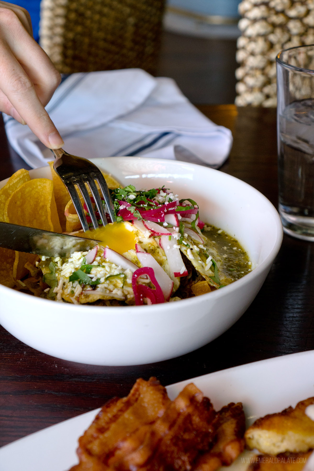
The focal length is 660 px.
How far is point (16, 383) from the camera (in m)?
0.42
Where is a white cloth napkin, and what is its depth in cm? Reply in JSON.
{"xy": [124, 121], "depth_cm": 77.0}
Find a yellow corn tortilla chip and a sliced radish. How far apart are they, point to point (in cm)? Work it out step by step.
Yellow corn tortilla chip: pixel (59, 196), depth ≈ 54.9 cm
Sliced radish: pixel (157, 273), depth ≈ 45.3 cm
Difference in the image plane ≈ 10.1 cm
Depth difference = 54.9 − 45.3 = 9.6 cm
Distance = √(difference in the image plane² + depth difference²) = √(10.1² + 9.6²) = 13.9 cm
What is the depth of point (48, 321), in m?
0.39
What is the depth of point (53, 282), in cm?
45.9
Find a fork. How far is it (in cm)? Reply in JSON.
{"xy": [79, 178], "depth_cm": 51.2}
